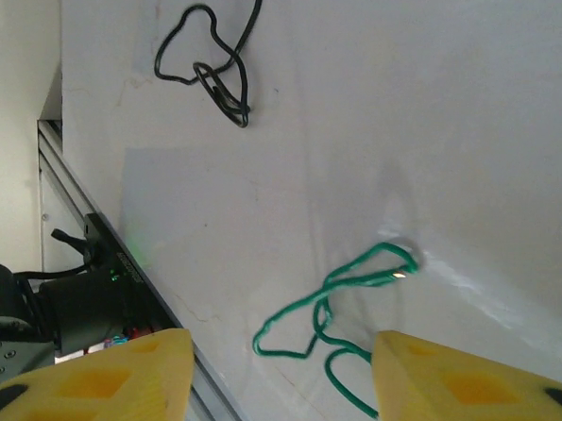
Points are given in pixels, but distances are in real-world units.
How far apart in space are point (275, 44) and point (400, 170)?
0.268 feet

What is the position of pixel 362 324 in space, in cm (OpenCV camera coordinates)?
(3.3, 4.6, 15.1)

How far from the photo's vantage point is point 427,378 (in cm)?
6.8

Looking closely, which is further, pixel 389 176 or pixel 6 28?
pixel 6 28

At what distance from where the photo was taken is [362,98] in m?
0.137

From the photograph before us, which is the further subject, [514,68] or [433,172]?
[433,172]

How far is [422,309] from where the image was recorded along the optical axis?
0.131m

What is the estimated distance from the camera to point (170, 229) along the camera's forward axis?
0.859ft

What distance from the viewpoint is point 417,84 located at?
0.121 meters

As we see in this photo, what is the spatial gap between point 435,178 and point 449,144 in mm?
12

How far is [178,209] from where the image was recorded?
24.9 centimetres

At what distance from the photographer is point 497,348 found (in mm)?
114

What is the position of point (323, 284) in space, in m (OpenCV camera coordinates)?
(0.019, 0.033, 0.163)

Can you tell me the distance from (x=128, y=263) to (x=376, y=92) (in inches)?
10.66

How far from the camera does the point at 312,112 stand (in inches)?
6.09

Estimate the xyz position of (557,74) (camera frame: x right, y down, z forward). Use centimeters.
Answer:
(7.1, -3.5, 9.5)

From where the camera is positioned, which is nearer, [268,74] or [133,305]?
[268,74]

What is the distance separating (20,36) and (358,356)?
20.45 inches

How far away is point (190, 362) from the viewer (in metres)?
0.092

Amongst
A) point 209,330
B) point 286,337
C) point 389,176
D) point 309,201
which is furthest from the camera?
point 209,330

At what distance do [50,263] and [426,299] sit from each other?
2.017 feet

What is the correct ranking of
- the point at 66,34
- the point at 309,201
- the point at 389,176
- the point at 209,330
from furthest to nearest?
the point at 66,34
the point at 209,330
the point at 309,201
the point at 389,176

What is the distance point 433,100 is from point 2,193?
59.6cm
